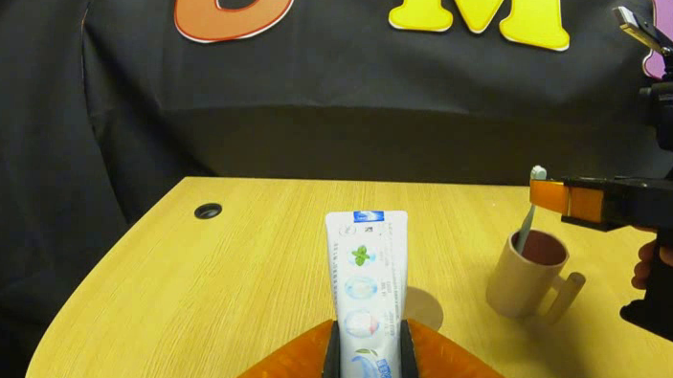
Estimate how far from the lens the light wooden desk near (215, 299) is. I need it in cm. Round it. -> roughly 33 centimeters
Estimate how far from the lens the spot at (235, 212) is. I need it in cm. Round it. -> roughly 50 centimeters
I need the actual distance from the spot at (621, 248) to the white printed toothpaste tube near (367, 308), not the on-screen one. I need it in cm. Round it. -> roughly 53 centimeters
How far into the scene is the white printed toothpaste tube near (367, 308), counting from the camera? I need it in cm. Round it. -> roughly 13 centimeters
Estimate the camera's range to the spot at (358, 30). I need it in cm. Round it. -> roughly 47 centimeters
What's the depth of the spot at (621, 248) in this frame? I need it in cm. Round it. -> roughly 35 centimeters
